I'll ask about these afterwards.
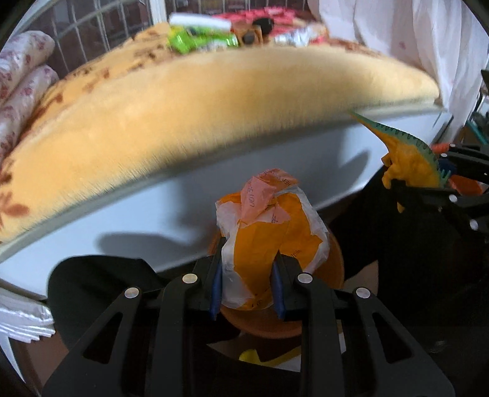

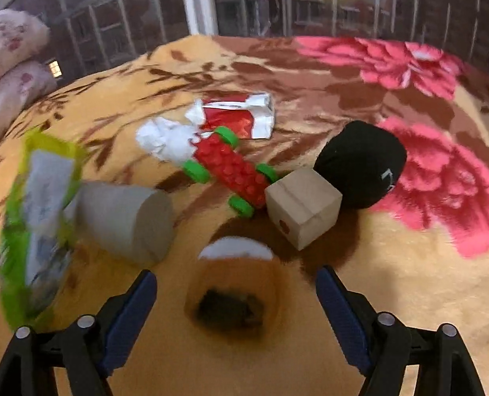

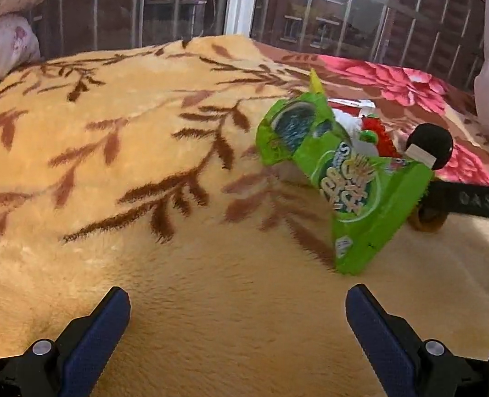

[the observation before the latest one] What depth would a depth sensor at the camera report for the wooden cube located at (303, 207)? about 0.140 m
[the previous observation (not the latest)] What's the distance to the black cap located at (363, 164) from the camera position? about 0.138 m
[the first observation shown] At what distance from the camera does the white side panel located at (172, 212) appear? about 0.289 m
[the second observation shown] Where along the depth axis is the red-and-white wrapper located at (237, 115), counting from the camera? about 0.213 m
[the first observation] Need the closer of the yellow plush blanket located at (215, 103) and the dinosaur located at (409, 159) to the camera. the dinosaur
